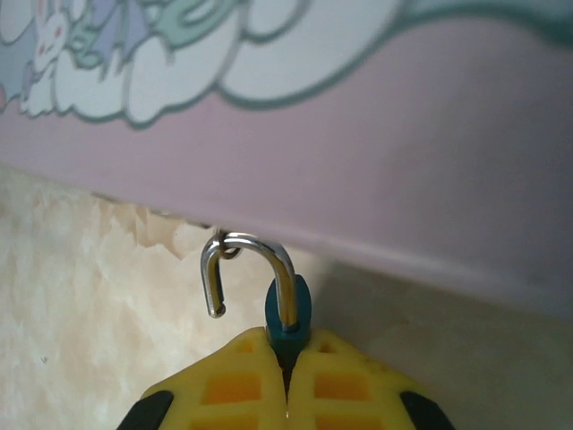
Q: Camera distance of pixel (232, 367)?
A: 7.3 cm, roughly.
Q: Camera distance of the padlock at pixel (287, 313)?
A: 7.8 cm, roughly.
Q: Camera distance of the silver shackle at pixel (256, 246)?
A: 7.2 cm, roughly.
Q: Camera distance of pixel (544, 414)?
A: 7.4 cm, roughly.
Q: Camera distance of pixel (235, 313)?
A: 12.7 cm, roughly.
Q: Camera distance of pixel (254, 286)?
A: 12.3 cm, roughly.
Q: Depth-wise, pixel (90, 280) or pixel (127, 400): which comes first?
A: pixel (127, 400)
